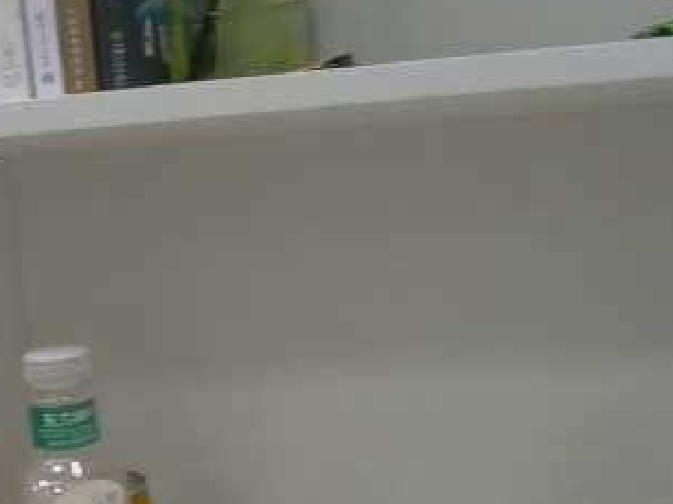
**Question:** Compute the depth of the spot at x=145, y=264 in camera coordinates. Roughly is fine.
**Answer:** Around 0.69 metres.

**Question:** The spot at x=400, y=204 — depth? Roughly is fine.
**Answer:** Around 0.68 metres.

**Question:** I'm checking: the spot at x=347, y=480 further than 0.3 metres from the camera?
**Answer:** Yes.

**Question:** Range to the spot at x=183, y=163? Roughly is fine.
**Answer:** Around 0.68 metres.

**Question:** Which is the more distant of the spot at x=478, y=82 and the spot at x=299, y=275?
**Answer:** The spot at x=299, y=275.

